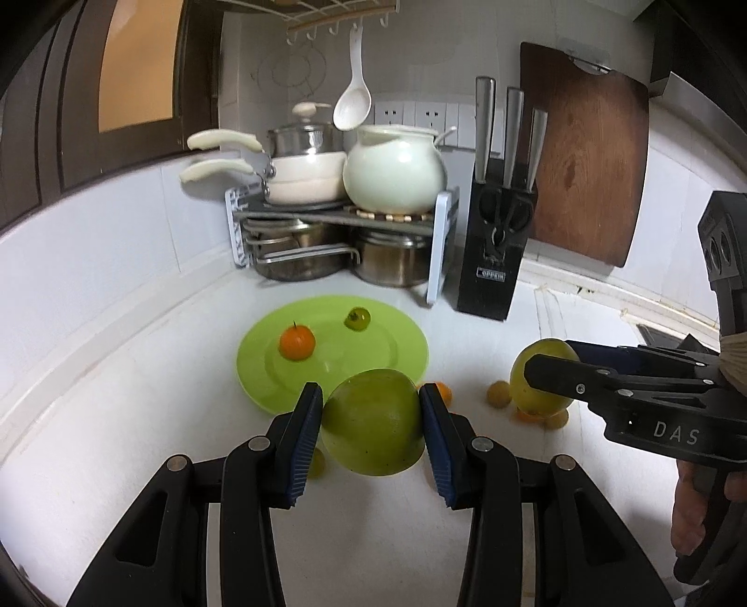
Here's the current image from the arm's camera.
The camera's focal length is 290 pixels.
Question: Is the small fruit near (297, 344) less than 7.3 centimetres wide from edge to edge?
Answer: Yes

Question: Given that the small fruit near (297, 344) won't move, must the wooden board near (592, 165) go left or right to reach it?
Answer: Left

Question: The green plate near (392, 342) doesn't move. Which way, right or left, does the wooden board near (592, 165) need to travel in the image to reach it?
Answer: Left

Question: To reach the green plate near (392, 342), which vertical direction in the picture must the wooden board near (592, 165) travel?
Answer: Down

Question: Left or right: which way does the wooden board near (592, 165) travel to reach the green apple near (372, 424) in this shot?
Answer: Left

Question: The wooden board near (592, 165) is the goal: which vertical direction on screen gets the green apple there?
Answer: Up

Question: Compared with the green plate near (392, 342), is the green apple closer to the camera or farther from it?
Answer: Closer

